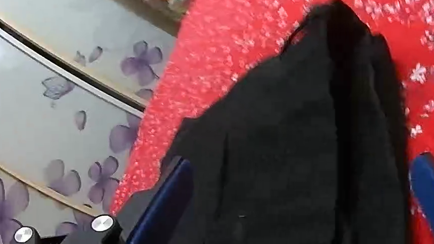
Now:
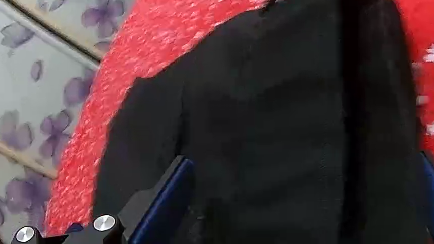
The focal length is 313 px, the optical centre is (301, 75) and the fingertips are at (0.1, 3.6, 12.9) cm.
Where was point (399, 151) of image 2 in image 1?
[387, 151]
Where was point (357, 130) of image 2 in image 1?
[350, 139]
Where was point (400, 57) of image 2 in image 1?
[381, 82]
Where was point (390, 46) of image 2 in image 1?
[372, 75]
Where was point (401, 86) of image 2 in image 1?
[381, 106]
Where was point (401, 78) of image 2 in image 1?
[380, 99]
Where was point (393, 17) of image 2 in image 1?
[378, 50]
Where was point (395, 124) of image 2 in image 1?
[379, 134]
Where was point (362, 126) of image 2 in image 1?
[354, 135]
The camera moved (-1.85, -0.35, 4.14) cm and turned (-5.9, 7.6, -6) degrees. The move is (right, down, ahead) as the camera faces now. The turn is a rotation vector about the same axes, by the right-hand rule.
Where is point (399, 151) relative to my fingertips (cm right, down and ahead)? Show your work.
In image 1: (387, 151)
Lens distortion: small
Without the rotation = (387, 151) rotated by (5.9, -7.6, 6) degrees = (336, 122)
Shift in x = 336 − 399 = -63 px
Pixels from centre = 336 − 301 = 35 px
Depth = (focal length × move right − pixels from centre × move ahead) / shift = (313 × (-1.85) − 35 × 4.14) / (-63) = (-579.05 − 144.9) / (-63) = -723.95 / (-63) = 11.5 cm
Right of the camera ≈ 3.8 cm
Down from the camera ≈ 3.0 cm
From the fingertips = (right, down, depth) − fingertips = (3.8, 3.0, 11.5) − (0.1, 3.6, 12.9) = (3.7, -0.6, -1.4) cm
Between the fingers? maybe
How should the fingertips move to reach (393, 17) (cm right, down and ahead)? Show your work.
In image 1: (378, 50)
Lens distortion: small
Without the rotation = (378, 50) rotated by (5.9, -7.6, 6) degrees = (340, 24)
Shift in x = 340 − 393 = -53 px
Pixels from centre = 340 − 301 = 39 px
Depth = (focal length × move right − pixels from centre × move ahead) / shift = (313 × (-1.85) − 39 × 4.14) / (-53) = (-579.05 − 161.46) / (-53) = -740.51 / (-53) = 14.0 cm
Right of the camera ≈ 4.3 cm
Down from the camera ≈ -2.7 cm
From the fingertips = (right, down, depth) − fingertips = (4.3, -2.7, 14.0) − (0.1, 3.6, 12.9) = (4.2, -6.3, 1.1) cm
Between the fingers? no
